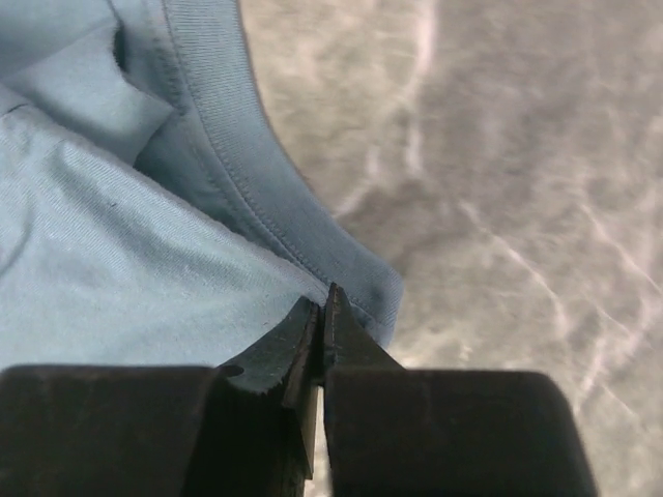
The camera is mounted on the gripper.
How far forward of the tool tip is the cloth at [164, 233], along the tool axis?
0.015 metres

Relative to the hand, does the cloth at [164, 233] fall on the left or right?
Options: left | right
left

